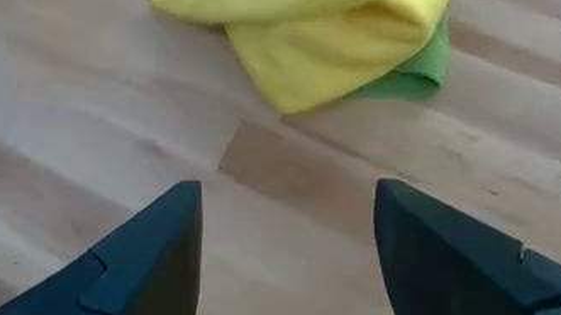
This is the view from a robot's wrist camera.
[INFO] the spot at (546, 283) ↔ the spot at (39, 173) distance (inches): 13.2
[INFO] the spot at (431, 226) ↔ the spot at (116, 104) distance (inches): 11.9
[INFO] the spot at (378, 287) ↔ the spot at (295, 73) distance (inches): 5.1
[INFO] measured depth of the spot at (546, 283) (inches): 2.7
